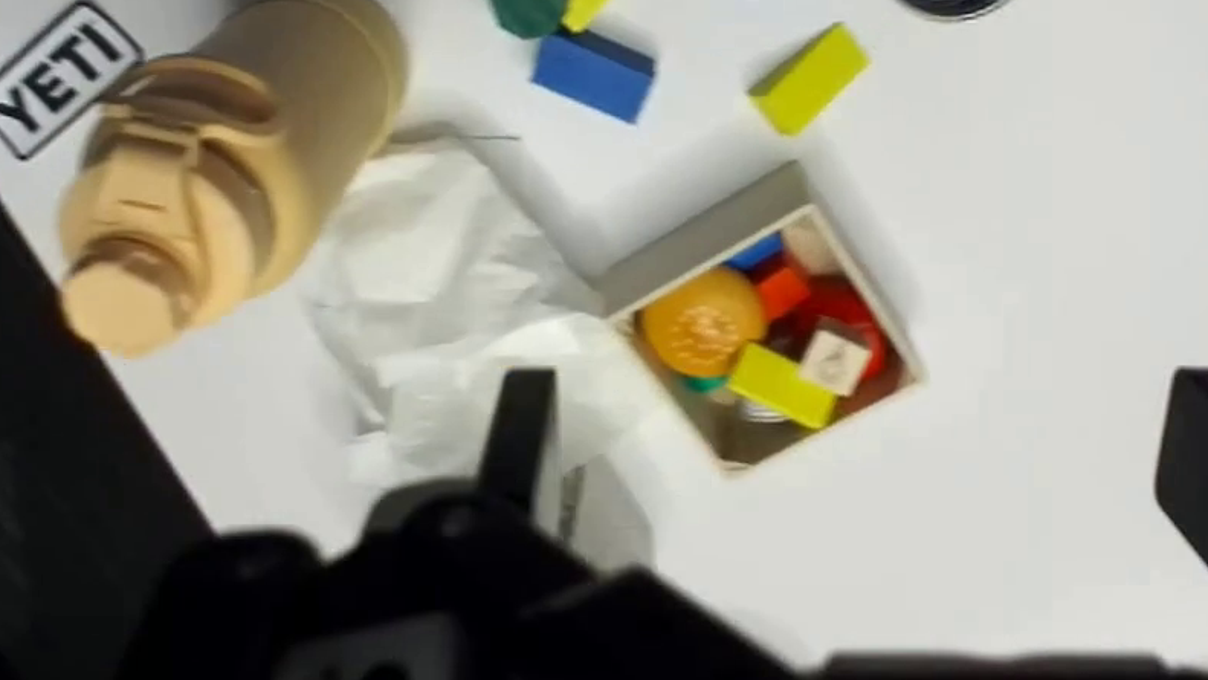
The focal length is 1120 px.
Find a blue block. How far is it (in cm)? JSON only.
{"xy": [593, 68], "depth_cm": 57.6}
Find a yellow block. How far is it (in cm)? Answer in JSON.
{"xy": [802, 86], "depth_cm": 59.6}
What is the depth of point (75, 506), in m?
1.74
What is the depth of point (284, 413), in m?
0.71
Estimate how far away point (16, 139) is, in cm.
62.7
